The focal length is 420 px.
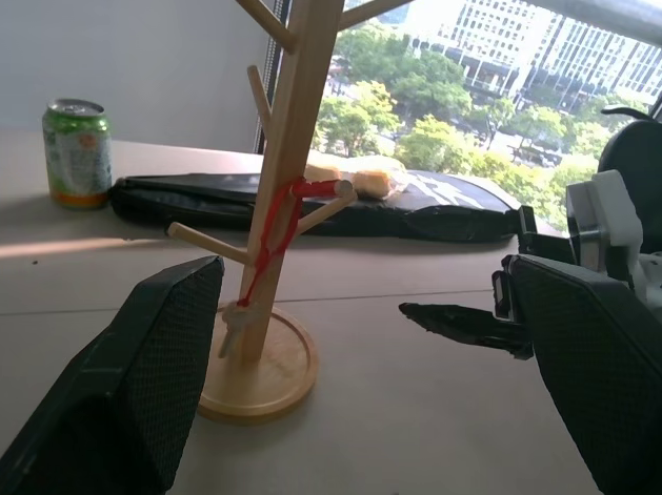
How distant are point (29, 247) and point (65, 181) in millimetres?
89

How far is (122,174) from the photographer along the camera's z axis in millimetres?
553

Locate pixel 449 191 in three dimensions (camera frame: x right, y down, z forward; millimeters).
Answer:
(199, -93, 697)

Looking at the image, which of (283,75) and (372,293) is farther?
(372,293)

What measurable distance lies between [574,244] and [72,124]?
0.451 m

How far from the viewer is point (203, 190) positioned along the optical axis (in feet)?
1.572

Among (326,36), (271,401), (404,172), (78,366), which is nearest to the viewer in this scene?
(78,366)

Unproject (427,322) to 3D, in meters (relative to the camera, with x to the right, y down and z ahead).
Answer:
(0.065, 0.050, 0.277)

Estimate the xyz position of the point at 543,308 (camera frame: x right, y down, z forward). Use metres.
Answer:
(0.046, 0.013, 0.089)

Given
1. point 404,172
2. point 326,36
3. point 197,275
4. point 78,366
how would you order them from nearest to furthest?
point 78,366, point 197,275, point 326,36, point 404,172

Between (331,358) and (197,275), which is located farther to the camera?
(331,358)

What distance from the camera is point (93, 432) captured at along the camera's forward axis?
5.7 centimetres

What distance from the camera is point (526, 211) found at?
337 millimetres

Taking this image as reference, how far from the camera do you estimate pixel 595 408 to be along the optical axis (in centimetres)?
7.2

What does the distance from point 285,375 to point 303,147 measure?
0.171 m

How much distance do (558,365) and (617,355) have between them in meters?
0.021

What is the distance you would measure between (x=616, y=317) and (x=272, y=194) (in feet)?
0.621

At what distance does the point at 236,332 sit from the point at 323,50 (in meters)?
0.189

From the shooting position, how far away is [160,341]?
0.068 m

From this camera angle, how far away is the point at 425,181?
723 mm

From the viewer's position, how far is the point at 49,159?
0.423 m

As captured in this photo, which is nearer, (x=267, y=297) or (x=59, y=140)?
(x=267, y=297)

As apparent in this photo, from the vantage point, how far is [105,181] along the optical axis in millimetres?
458
